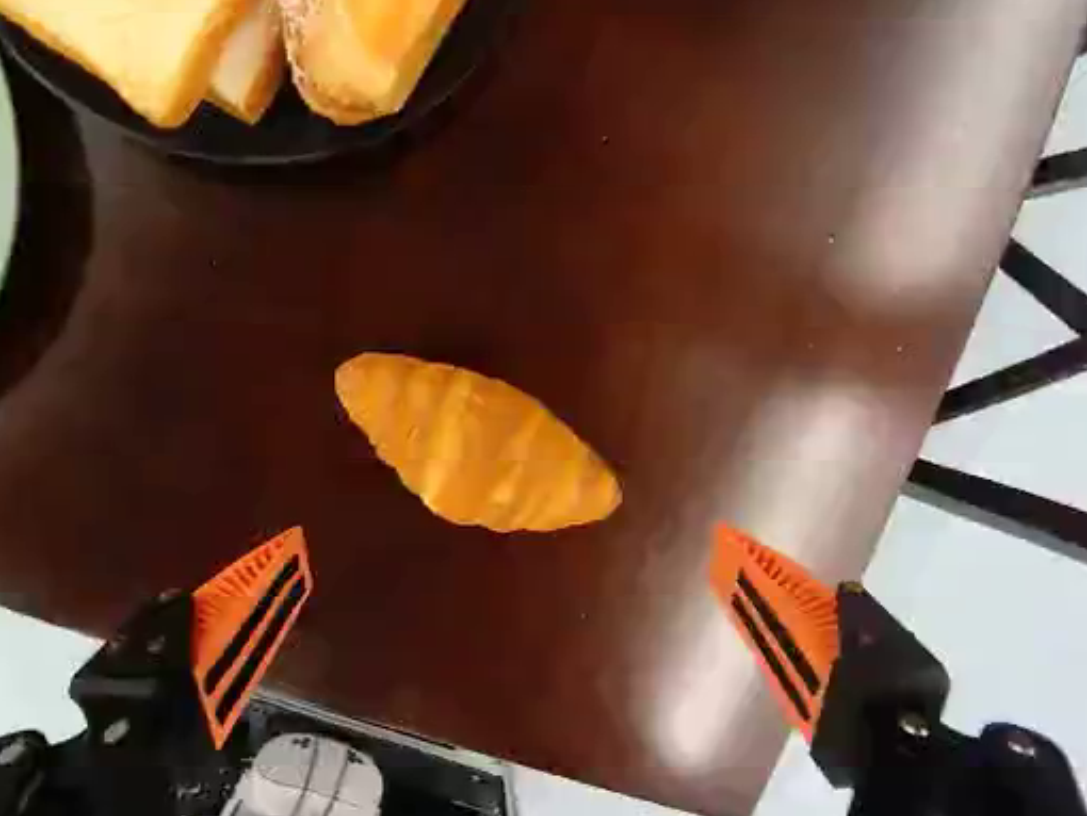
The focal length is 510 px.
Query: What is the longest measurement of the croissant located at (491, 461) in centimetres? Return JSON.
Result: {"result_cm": 11.0}
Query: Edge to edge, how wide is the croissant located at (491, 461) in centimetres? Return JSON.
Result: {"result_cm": 6.3}
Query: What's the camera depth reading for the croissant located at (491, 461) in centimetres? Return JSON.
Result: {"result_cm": 21.4}
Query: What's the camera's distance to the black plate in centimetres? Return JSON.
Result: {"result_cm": 22.7}
